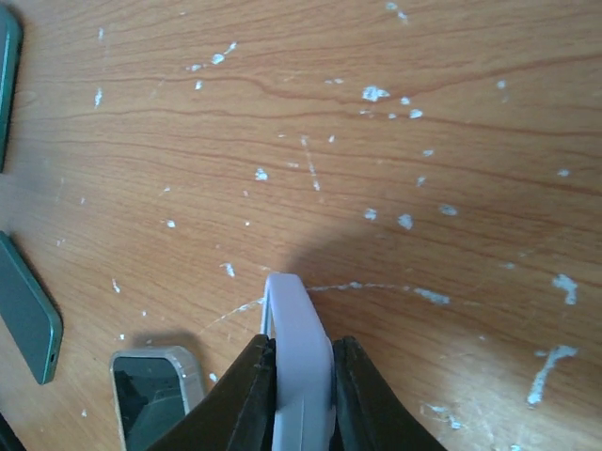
How far would the fingers have to move in a straight line to touch the phone at (28, 312)?
12.1 inches
